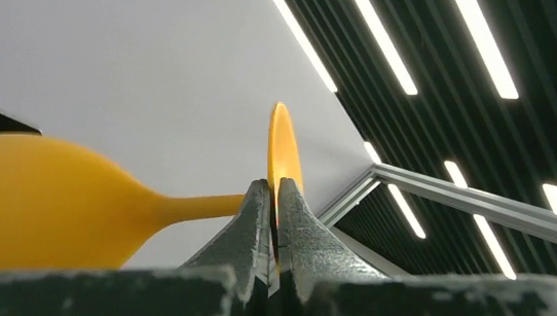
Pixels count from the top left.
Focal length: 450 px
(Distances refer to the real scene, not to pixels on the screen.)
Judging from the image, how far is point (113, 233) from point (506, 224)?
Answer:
Between point (113, 233) and point (506, 224), the distance is 651 mm.
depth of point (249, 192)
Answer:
Along the camera's viewing axis, point (249, 192) is 126 mm out.
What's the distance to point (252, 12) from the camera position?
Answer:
The depth of point (252, 12) is 864 mm.
